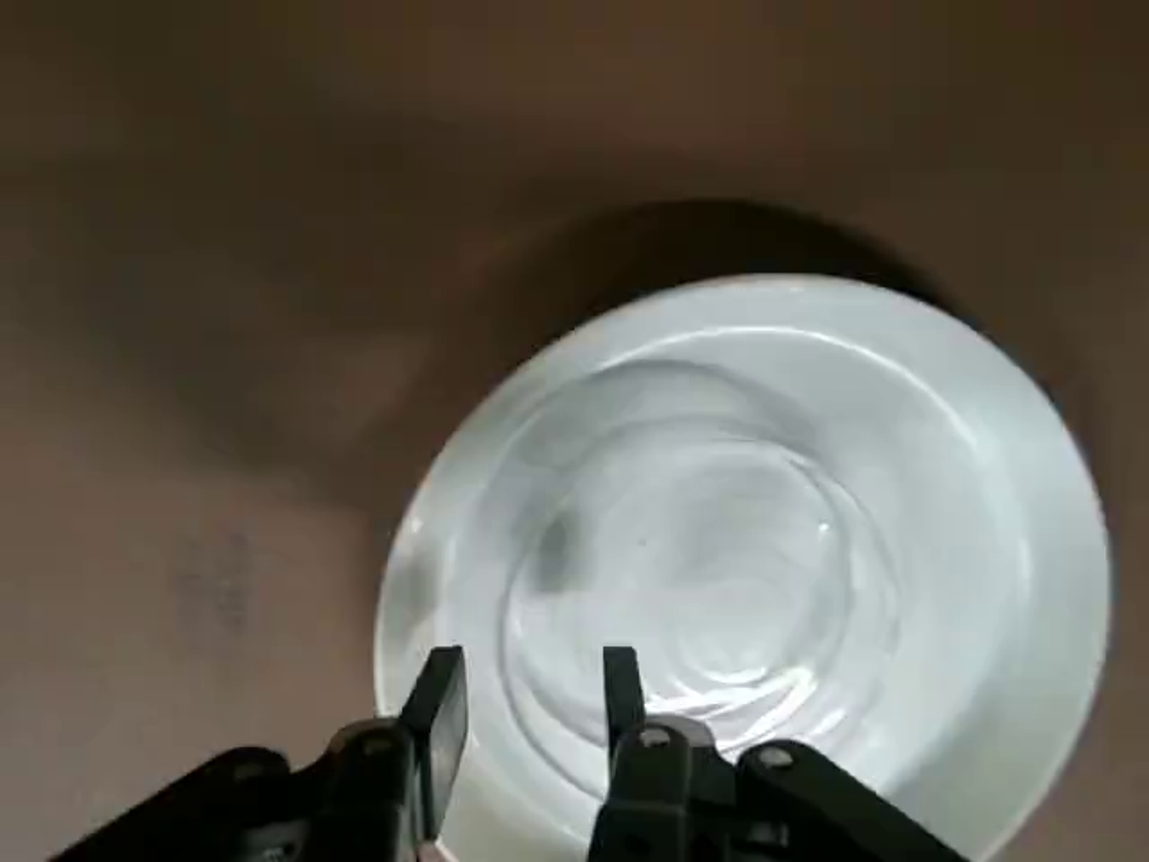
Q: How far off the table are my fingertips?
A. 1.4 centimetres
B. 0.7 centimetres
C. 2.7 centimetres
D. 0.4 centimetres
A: C
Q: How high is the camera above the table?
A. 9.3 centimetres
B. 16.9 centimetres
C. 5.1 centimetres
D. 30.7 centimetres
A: B
